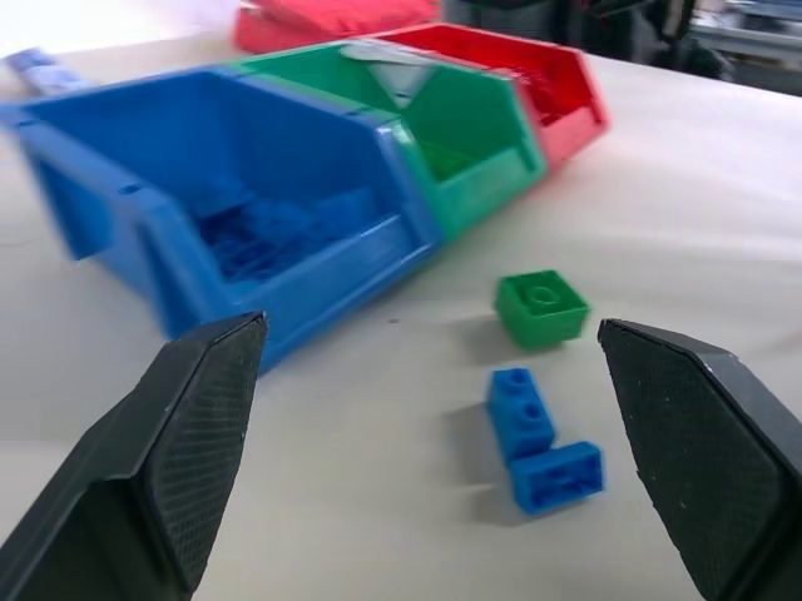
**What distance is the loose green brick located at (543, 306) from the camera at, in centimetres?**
Somewhere near 22.6 centimetres.

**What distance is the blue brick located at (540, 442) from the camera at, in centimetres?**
Somewhere near 17.1 centimetres.

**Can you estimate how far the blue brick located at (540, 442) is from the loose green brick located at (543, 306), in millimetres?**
Somewhere around 74 millimetres.

